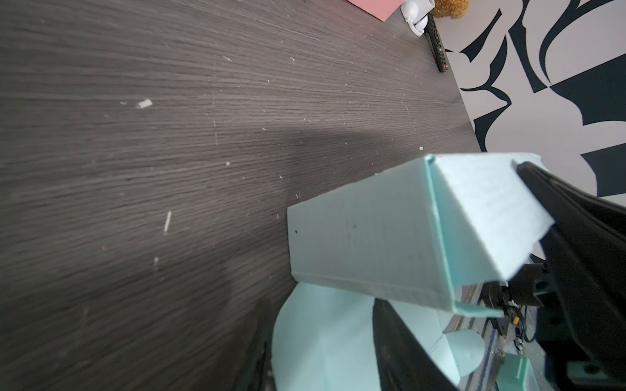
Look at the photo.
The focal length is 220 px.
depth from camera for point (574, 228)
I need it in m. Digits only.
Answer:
0.097
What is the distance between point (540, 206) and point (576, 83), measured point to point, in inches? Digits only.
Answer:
25.9
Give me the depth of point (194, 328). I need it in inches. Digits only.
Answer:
3.9
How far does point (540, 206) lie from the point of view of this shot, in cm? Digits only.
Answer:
10.7
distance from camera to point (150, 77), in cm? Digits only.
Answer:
11.4
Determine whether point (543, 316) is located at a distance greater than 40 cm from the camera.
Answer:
no
